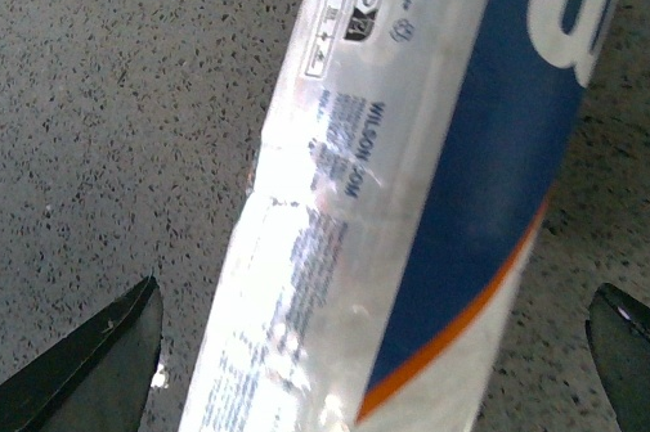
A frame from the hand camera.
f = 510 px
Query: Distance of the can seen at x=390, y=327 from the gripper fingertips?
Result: Roughly 0.8cm.
